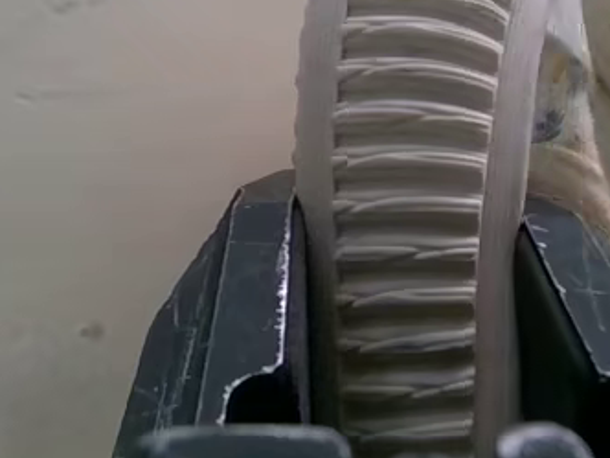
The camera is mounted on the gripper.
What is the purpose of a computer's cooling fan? A cooling fan moves air through the computer to carry heat away from its components.
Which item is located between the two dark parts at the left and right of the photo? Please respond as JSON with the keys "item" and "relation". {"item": "pale ribbed band", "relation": "between the two dark parts"}
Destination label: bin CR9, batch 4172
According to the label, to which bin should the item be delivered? Bin CR9
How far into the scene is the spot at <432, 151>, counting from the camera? The spot at <432, 151> sits about 7.5 cm away.
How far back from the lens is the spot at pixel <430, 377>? About 7.4 cm.
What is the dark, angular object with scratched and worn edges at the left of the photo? It appears to be one of the gripper's jaws.
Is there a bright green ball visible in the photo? No, there is no bright green ball visible in the photo.
